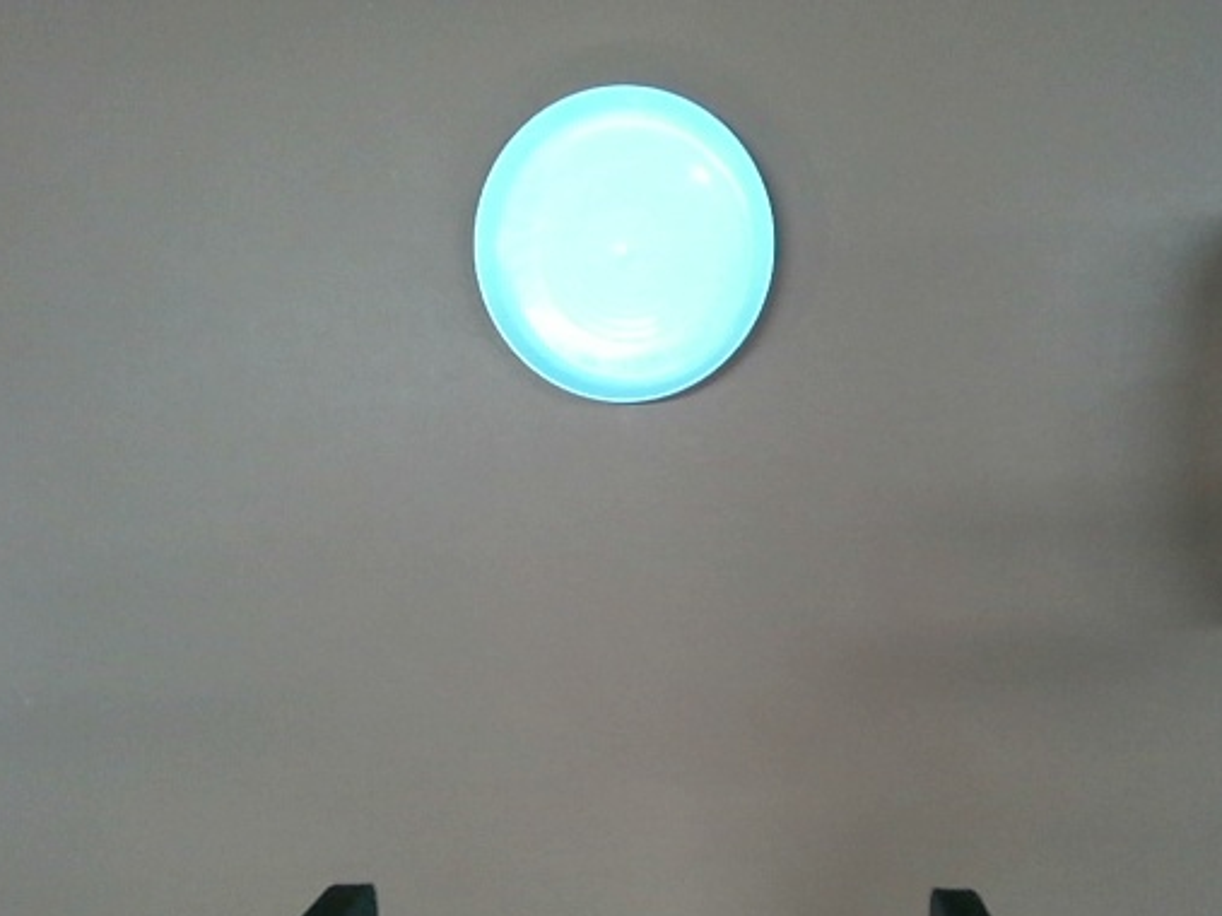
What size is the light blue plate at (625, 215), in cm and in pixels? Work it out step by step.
True span ≈ 18.6 cm
Edge pixels: (624, 85), (624, 401)
Span in the image = 401 - 85 = 316 px
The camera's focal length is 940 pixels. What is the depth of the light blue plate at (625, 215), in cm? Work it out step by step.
Distance from the camera = focal length × true span / span in the image = 940 × 18.6 / 316 = 55.3 cm
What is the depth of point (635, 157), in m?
0.57
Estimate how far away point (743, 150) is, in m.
0.55
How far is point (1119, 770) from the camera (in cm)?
62.6
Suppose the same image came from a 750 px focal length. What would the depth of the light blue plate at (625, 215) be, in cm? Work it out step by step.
Distance from the camera = focal length × true span / span in the image = 750 × 18.6 / 316 = 44.1 cm
